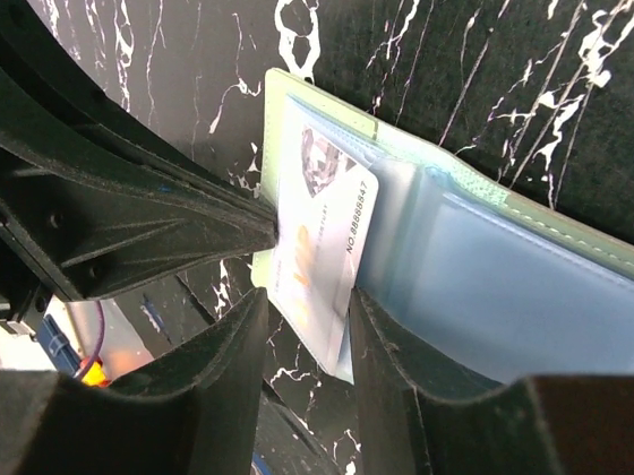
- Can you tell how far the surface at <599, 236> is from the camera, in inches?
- Depth: 3.8 in.
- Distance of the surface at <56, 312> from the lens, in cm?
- The depth is 72.3 cm.
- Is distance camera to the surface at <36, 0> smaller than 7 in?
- no
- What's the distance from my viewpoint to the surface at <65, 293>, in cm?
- Depth: 16.9 cm.
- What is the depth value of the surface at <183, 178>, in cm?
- It's about 16.3 cm away.
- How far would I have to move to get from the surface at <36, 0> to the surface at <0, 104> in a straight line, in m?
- It comes to 0.340 m.
